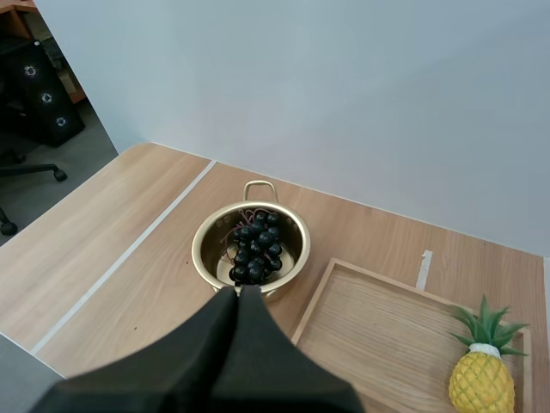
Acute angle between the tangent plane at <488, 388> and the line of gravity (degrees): 80
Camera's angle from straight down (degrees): 45
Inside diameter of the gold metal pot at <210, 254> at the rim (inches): 5.9
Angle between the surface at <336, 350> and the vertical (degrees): 90
